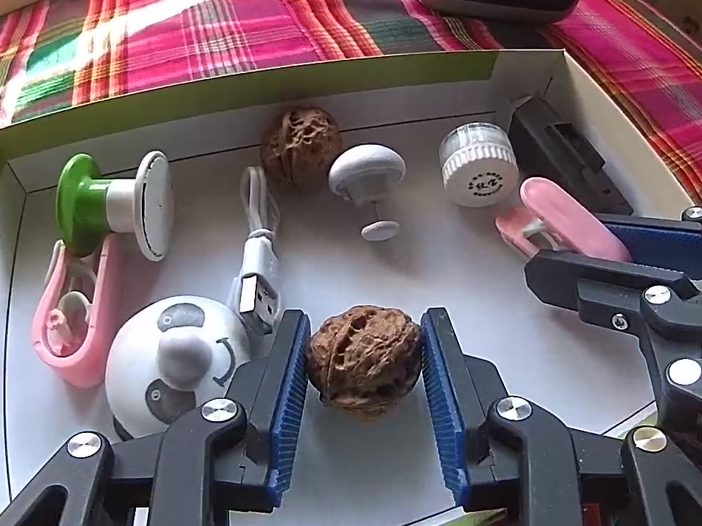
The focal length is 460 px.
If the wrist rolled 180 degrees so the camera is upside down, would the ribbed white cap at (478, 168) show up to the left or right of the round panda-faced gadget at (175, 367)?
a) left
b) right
a

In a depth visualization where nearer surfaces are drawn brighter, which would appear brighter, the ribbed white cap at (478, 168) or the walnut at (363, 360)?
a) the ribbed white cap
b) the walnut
b

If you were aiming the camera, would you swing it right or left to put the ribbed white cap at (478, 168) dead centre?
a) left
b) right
b

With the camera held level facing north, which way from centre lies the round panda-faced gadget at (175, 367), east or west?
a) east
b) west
b

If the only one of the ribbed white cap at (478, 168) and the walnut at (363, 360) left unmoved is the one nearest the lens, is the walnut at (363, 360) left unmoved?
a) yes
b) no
a

